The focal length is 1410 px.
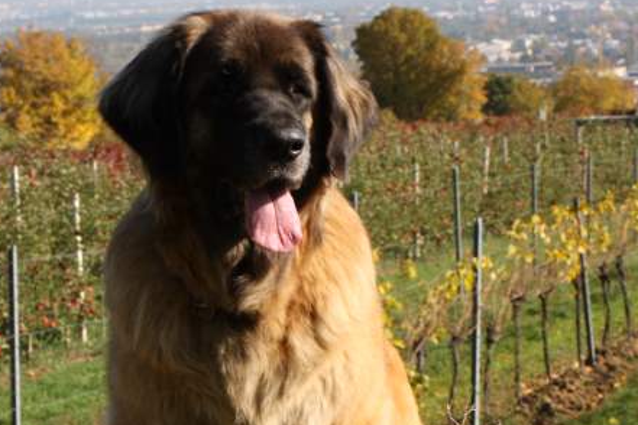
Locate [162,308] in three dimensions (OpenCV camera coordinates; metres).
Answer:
(-0.43, 0.26, 3.86)

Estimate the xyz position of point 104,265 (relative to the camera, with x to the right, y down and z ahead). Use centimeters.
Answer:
(-63, 16, 417)

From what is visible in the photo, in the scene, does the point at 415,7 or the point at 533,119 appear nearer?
the point at 533,119

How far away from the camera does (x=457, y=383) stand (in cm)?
1529

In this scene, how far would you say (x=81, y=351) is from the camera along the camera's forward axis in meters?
17.8

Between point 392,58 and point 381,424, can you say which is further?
point 392,58

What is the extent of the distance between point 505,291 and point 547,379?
108cm

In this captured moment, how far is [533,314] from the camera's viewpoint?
64.2 feet

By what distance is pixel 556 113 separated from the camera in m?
68.5

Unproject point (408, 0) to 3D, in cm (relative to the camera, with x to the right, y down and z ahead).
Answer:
(433, -1017, 6850)

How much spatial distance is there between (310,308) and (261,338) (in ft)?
0.58

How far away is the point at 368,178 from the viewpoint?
28824 millimetres

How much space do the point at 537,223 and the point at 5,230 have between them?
7.67 metres

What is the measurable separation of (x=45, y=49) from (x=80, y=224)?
152ft

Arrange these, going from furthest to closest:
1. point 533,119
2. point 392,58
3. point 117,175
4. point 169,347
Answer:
1. point 392,58
2. point 533,119
3. point 117,175
4. point 169,347

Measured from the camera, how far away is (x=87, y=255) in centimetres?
2052

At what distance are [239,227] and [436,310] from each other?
10.2 metres

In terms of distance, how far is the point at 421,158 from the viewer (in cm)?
3142

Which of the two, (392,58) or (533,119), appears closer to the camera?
(533,119)

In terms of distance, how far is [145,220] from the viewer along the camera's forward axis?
4000 mm

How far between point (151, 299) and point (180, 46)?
71 centimetres

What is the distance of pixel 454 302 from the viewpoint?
1483 cm

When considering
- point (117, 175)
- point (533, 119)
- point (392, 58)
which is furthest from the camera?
point (392, 58)
